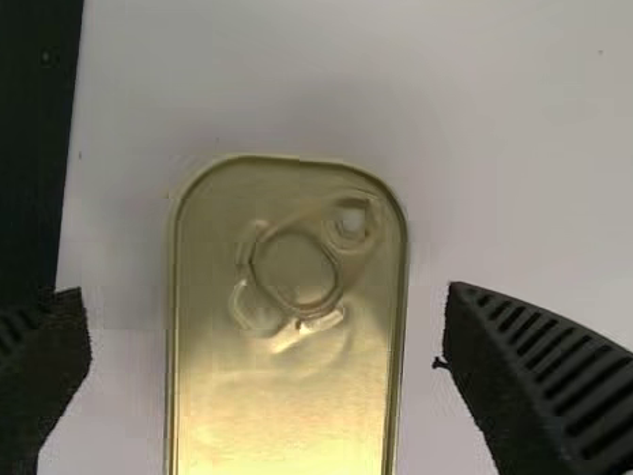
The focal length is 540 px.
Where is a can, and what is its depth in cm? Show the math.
Location: (252, 362)
Edge pixels: (168, 363), (401, 369)
Span in the image = √((401 - 168)² + (369 - 363)²) = 233 px
Real span ≈ 7.0 cm
Distance = focal length × real span / span in the image = 540 × 7.0 / 233 = 16.2 cm
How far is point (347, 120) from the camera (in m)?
0.17
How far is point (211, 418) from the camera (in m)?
0.15
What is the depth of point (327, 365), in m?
0.16
